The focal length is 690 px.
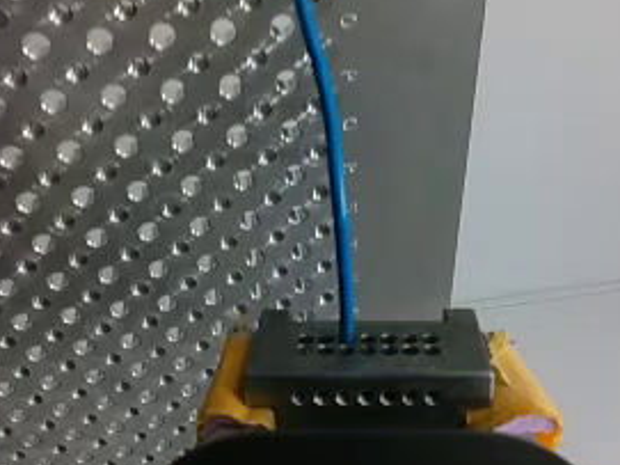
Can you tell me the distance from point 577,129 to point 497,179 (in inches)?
5.75

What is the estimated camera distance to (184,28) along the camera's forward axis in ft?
0.774

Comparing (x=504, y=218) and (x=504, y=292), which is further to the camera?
(x=504, y=292)

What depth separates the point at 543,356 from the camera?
115.3cm

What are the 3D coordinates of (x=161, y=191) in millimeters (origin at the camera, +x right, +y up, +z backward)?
(-57, 16, -272)

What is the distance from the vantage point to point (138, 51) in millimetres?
238

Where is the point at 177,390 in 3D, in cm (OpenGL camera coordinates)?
(-6.5, -7.8, -34.3)

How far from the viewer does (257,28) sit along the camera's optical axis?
0.239 metres

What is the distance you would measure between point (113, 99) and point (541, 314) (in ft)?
3.675

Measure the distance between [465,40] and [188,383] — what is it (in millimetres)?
206

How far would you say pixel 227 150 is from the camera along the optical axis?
0.265 m

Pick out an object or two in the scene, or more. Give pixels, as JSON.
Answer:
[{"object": "blue cable", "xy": [332, 159]}]

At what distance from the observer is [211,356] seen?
1.089 feet

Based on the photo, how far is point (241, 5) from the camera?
0.766ft

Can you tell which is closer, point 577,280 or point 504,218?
point 504,218

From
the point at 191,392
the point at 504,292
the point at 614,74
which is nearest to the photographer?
the point at 191,392

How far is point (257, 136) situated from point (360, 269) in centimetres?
8.3

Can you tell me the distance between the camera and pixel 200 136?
0.260 meters
